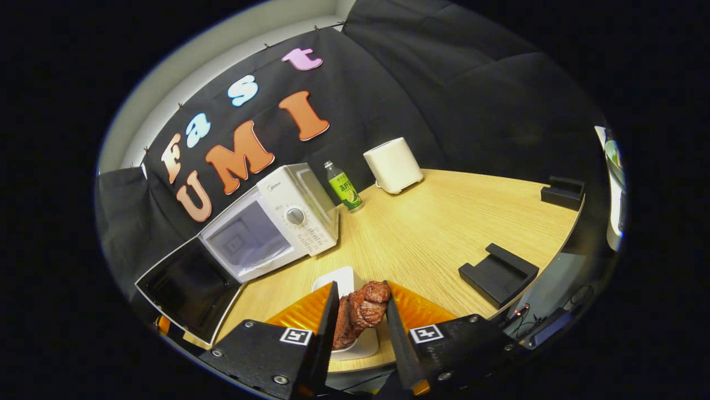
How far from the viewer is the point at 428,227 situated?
0.30 metres

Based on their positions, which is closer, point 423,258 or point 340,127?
point 423,258

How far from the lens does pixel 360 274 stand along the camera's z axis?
277mm

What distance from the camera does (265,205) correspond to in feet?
1.30

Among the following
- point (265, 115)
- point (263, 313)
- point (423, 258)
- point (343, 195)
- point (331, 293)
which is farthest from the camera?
point (265, 115)

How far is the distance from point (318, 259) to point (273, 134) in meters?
0.69

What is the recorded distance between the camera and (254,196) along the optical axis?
0.39 m

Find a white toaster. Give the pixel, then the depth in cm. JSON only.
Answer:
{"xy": [393, 165], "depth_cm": 47.4}

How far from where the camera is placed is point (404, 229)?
34.4 cm

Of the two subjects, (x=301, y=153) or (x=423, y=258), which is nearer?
(x=423, y=258)

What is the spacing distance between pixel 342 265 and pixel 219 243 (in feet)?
1.46

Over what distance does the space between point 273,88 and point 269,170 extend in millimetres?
504

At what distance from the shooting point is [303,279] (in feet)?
1.13

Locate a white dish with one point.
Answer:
(346,281)

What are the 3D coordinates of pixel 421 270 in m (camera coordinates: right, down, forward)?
(0.091, 0.109, 0.215)

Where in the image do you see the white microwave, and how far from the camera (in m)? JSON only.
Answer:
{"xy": [288, 217], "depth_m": 0.378}

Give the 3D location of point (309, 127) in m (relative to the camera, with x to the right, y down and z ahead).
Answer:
(-0.213, -0.389, 0.751)

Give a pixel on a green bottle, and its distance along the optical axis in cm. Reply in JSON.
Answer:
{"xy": [344, 189], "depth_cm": 57.9}

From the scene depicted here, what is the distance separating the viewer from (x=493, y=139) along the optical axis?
21.34 inches

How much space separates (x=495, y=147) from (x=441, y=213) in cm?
57.2

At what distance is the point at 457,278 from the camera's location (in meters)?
0.16
